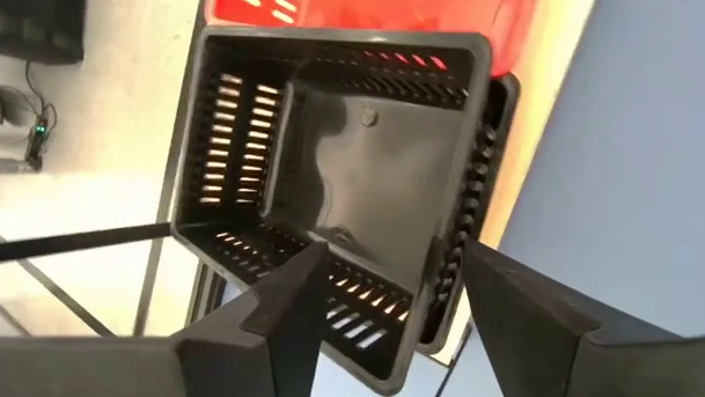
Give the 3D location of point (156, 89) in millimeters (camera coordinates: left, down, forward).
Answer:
(801, -446, 1545)

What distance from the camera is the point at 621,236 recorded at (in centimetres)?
19.8

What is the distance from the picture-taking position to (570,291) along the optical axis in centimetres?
7.3

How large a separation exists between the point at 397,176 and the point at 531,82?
0.288 ft

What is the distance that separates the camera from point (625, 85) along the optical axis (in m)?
0.194

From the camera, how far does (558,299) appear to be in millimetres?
69

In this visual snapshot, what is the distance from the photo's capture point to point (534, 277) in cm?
7.9

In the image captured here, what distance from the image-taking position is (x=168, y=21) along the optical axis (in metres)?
1.489

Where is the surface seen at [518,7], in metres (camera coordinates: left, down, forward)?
(-0.077, -0.089, 0.171)

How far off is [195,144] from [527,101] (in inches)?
6.90

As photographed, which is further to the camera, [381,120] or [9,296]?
[9,296]

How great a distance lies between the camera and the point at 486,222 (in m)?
0.184

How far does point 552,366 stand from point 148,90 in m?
1.808

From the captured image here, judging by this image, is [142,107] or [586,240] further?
[142,107]

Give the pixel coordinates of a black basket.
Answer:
(336, 160)

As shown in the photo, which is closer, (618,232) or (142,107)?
(618,232)

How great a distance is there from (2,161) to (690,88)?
109.25 inches

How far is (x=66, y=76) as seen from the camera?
183.9 centimetres
